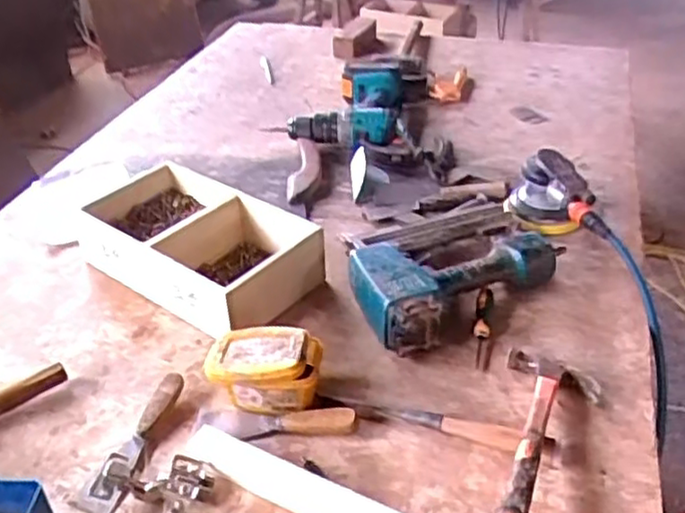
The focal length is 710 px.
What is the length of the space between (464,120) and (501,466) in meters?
0.805

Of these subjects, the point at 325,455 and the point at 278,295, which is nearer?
the point at 325,455

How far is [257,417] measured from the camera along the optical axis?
750 millimetres

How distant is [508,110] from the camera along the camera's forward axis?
138.9 cm

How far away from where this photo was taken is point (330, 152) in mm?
1235

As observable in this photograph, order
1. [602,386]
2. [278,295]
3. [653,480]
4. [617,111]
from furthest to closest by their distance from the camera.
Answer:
1. [617,111]
2. [278,295]
3. [602,386]
4. [653,480]

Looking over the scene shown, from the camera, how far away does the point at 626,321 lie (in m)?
0.864

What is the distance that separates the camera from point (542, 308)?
0.886 meters

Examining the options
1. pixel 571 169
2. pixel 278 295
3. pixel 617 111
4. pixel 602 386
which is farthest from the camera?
pixel 617 111

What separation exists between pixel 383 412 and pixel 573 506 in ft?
0.671

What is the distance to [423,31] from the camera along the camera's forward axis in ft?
5.752

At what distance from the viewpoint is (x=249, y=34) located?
5.875 ft

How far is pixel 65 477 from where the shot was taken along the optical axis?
70.6 cm

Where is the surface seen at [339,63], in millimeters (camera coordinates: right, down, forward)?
(-7, -441, 1622)

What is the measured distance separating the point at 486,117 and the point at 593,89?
238mm

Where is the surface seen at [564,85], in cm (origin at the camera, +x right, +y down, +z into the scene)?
(45.7, -35.2, 146.3)

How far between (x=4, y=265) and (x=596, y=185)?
89.1 centimetres

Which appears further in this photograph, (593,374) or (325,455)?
(593,374)

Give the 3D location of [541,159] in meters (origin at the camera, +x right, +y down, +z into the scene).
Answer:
(0.285, -0.140, 1.020)

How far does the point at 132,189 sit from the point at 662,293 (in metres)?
1.788

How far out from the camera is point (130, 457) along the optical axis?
0.723 meters

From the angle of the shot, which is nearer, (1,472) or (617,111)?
(1,472)

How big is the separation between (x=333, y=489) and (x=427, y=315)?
0.753 feet
